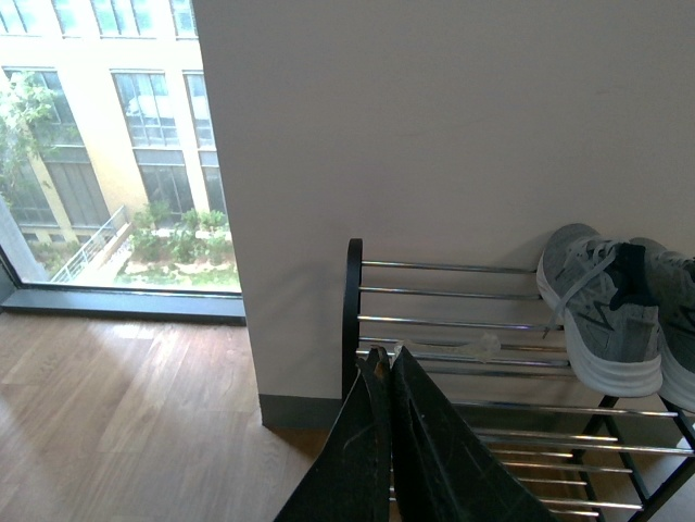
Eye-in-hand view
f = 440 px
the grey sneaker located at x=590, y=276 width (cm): 9.0
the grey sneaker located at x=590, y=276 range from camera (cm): 40.2
